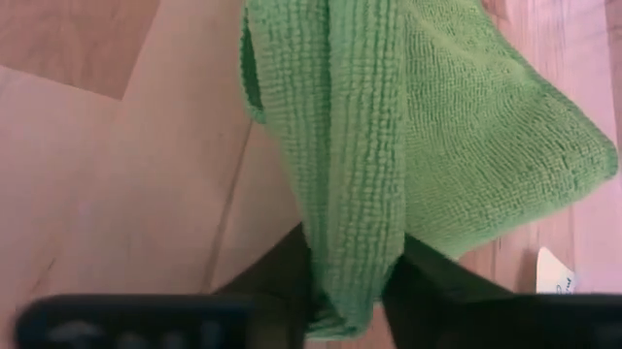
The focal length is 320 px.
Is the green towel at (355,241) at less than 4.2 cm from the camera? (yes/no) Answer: no
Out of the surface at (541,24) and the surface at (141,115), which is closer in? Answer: the surface at (141,115)
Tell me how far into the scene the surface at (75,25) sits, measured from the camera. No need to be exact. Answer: 10 cm
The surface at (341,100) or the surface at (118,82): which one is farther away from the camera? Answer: the surface at (118,82)
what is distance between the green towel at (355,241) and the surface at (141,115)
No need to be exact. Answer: 8 cm
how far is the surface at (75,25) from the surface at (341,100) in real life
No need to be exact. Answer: 10 cm
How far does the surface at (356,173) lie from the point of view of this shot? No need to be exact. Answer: 8 cm
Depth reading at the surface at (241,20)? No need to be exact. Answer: 12 cm
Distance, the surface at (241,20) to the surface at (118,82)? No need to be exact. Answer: 5 cm
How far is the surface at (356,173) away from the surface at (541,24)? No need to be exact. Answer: 20 cm
